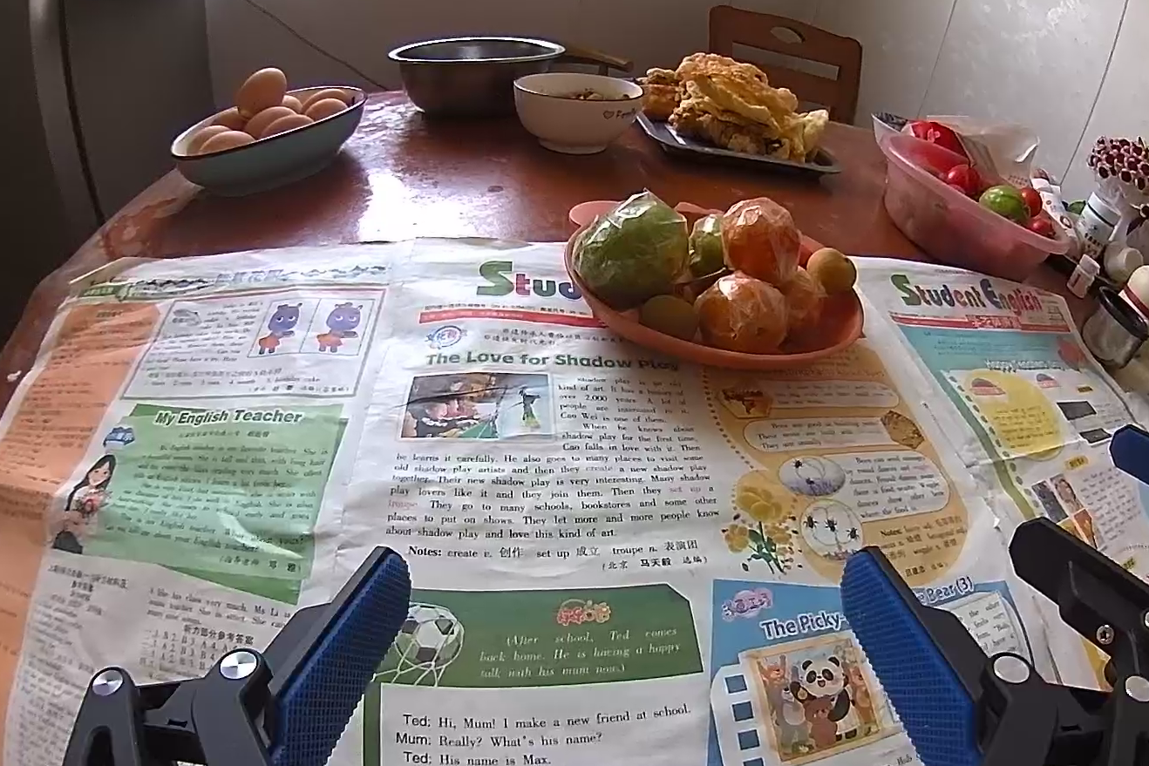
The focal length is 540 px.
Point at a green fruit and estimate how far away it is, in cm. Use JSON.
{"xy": [669, 315], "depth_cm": 23.2}
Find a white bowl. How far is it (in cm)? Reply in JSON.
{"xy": [572, 125], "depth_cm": 39.1}
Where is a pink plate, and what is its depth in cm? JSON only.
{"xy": [843, 318], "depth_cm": 26.4}
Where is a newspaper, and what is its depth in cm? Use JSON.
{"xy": [625, 731], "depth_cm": 13.6}
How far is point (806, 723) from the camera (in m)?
0.141
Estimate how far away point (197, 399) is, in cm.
19.0
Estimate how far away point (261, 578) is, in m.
0.145
